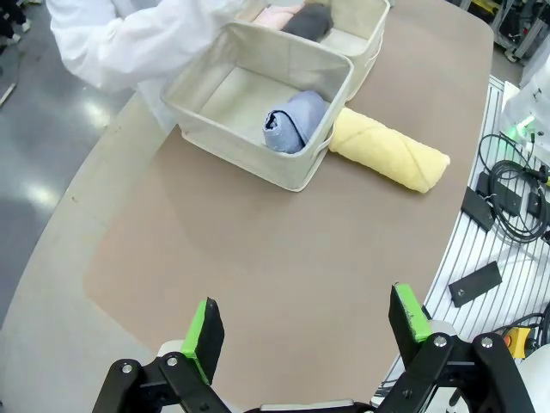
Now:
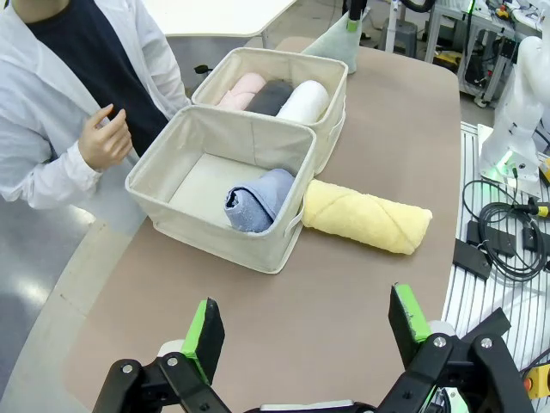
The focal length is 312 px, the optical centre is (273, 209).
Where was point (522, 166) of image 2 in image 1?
[540, 133]
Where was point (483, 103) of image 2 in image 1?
[513, 58]
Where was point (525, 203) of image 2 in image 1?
[537, 169]
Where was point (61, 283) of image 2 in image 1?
[73, 186]
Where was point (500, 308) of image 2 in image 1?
[495, 262]
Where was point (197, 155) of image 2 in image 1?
[229, 67]
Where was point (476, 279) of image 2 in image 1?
[479, 228]
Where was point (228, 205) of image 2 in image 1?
[267, 126]
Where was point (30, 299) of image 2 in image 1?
[41, 204]
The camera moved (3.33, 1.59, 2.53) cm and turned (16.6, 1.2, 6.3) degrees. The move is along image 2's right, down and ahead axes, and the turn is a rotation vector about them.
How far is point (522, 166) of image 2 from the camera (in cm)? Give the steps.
In image 1: (540, 133)
Lens distortion: too large to triangulate
Depth: about 69.8 cm
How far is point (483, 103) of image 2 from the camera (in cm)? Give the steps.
In image 1: (513, 58)
Lens distortion: too large to triangulate
Depth: about 196.9 cm
